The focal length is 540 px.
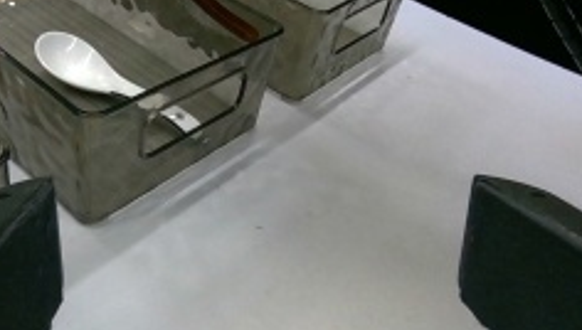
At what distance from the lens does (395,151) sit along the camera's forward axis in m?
0.397

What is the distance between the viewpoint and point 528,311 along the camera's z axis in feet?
0.291

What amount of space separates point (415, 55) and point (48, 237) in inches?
18.67

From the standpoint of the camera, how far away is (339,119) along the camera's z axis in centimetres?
41.1

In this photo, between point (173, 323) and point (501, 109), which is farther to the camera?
point (501, 109)

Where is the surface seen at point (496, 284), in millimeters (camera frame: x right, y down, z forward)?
(34, 20, 96)

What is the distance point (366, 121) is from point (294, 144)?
7.0 centimetres

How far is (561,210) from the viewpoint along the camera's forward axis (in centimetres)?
9.0

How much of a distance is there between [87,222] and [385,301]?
16.5cm

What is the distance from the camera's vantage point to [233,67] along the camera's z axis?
0.302 metres

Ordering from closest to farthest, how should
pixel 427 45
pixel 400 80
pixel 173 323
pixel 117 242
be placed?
pixel 173 323
pixel 117 242
pixel 400 80
pixel 427 45

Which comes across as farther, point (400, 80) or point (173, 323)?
point (400, 80)

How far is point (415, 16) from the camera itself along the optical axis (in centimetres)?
59.0

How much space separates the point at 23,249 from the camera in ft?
0.251

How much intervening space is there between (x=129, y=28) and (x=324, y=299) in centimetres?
26.8

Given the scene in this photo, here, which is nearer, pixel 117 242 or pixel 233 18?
pixel 117 242

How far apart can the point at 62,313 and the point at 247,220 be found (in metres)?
0.116

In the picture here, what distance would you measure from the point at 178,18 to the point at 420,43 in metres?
0.262

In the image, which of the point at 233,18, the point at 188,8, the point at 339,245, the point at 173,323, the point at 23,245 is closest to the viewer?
the point at 23,245

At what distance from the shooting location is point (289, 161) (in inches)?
14.16

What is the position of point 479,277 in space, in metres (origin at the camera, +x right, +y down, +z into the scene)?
(0.033, 0.020, 0.100)

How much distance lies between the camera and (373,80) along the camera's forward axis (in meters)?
0.467

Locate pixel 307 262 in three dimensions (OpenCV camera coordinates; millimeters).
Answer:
(8, 54, 299)
